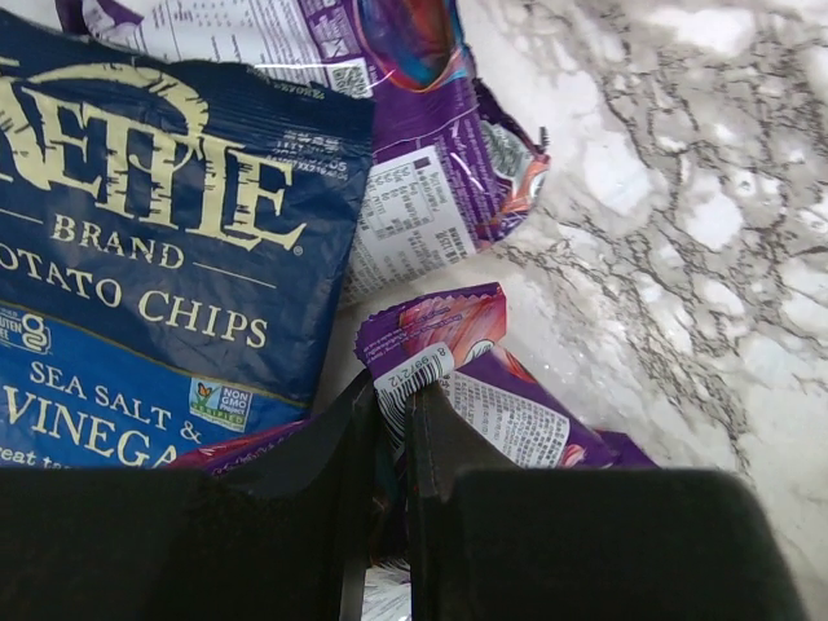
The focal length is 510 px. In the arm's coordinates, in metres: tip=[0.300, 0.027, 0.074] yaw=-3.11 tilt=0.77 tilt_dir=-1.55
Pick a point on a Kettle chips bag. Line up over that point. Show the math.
Kettle chips bag: at (142, 233)
Where the gripper would land: (394, 380)
Gap right in the image ≈ -0.080 m
Gap up in the image ≈ 0.045 m
Image right, in the arm's axes = (cos(yaw), sin(yaw)) = (cos(-3.11), sin(-3.11)) = (-1.000, -0.032)
Image up, in the arm's axes = (-sin(yaw), cos(yaw)) = (0.032, -1.000)
Move = gap right * image right + gap up * image up = -0.080 * (-1.000, -0.032) + 0.045 * (0.032, -1.000) = (0.081, -0.042) m
Target = tip + move = (0.300, 0.027) + (0.081, -0.042) = (0.381, -0.015) m
Length of the move = sqrt(0.081^2 + (-0.042)^2) = 0.091 m
Already lined up (within 0.02 m)? 0.091 >= 0.02, so no
